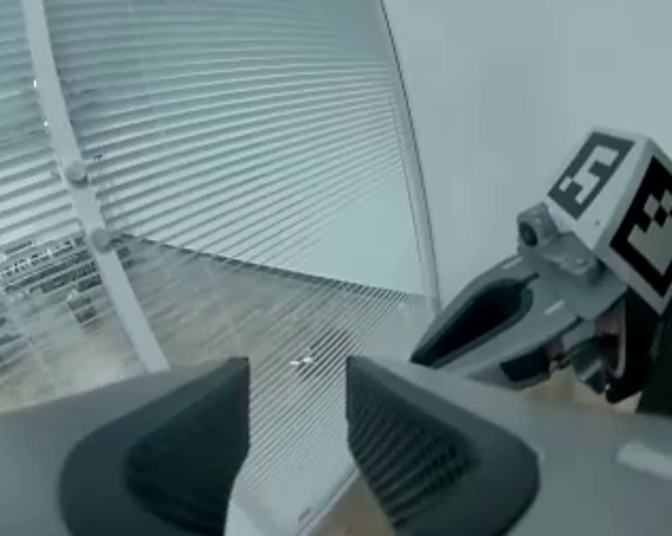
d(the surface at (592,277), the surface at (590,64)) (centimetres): 103
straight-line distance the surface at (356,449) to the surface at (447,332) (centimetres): 13
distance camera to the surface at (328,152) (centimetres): 76
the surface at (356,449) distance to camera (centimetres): 12
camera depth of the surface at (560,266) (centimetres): 17
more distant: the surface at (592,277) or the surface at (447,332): surface at (447,332)
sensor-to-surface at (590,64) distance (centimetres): 71
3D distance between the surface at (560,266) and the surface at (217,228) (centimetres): 53
